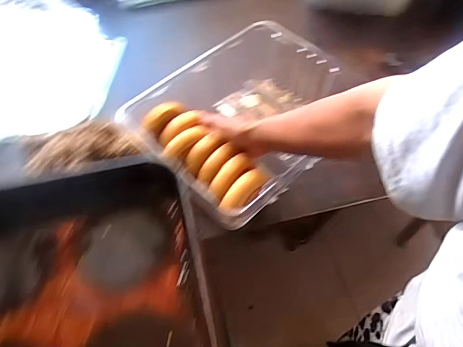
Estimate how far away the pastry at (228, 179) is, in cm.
59.4
